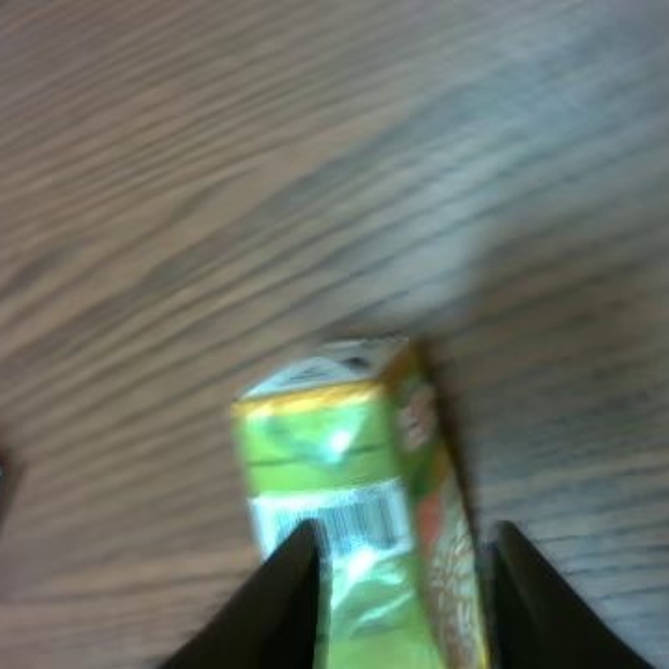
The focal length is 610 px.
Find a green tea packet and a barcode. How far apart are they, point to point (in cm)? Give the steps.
Green tea packet: at (344, 456), depth: about 13.3 cm
Barcode: at (361, 513), depth: about 13.4 cm
Gap in the image plane: about 1.3 cm
Depth gap = 13.4 - 13.3 = 0.1 cm
Total distance = sqrt(gap in the image plane^2 + depth gap^2) = sqrt(1.3^2 + 0.1^2) = 1.3 cm
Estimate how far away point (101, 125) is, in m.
0.202
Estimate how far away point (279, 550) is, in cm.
8.0
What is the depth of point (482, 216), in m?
0.179
